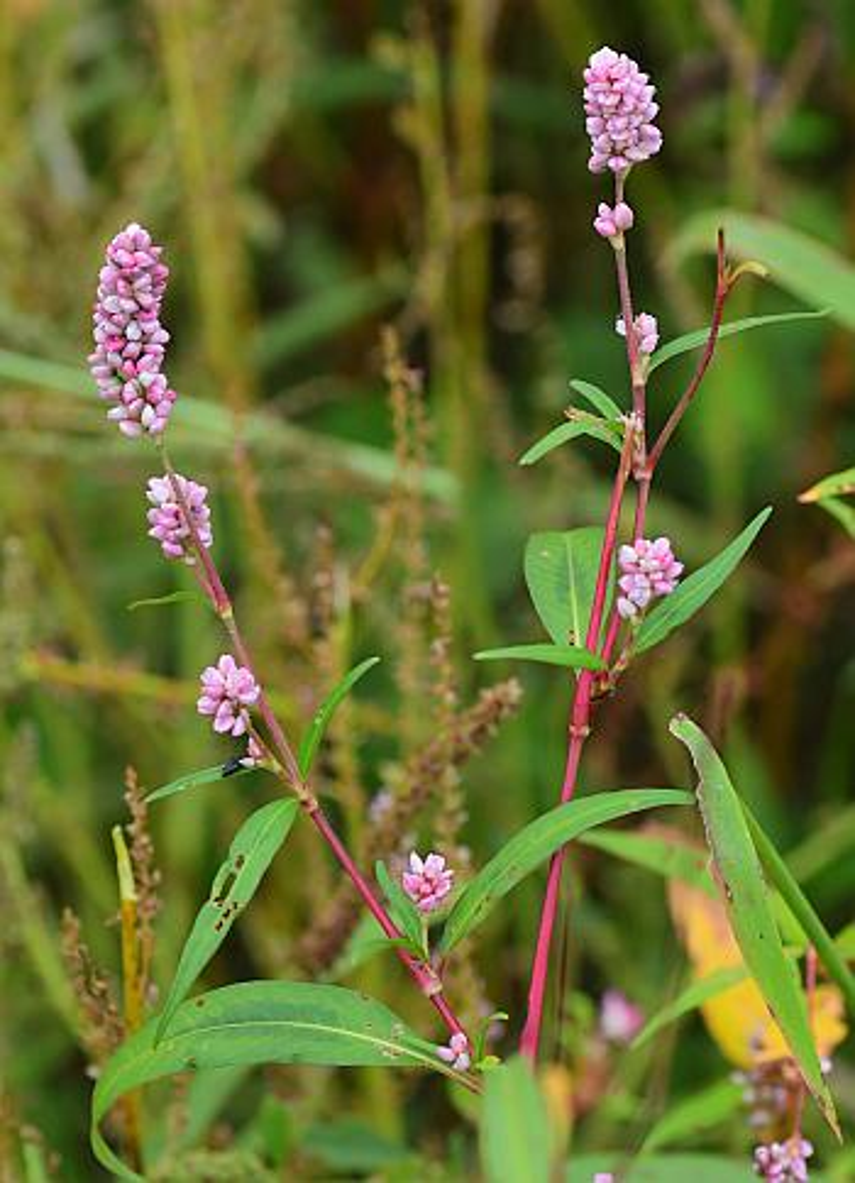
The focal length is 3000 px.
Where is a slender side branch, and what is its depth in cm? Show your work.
Pixel: (296, 773)
Edge pixels: (160, 441), (453, 1032)
Span in pixels = √((453 - 160)² + (1032 - 441)²) = 660 px
Physical span ≈ 8.4 cm
Distance from the camera = focal length · physical span / span in pixels = 3000 · 8.4 / 660 = 38.2 cm
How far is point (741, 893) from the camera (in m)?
0.37
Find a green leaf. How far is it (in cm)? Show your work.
Pixel: (753, 905)
Edge pixels: (680, 714), (836, 1130)
Span in pixels = √((836 - 680)² + (1130 - 714)²) = 444 px
Physical span ≈ 5.5 cm
Distance from the camera = focal length · physical span / span in pixels = 3000 · 5.5 / 444 = 37.2 cm
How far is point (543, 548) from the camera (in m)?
0.41
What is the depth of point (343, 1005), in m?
0.38
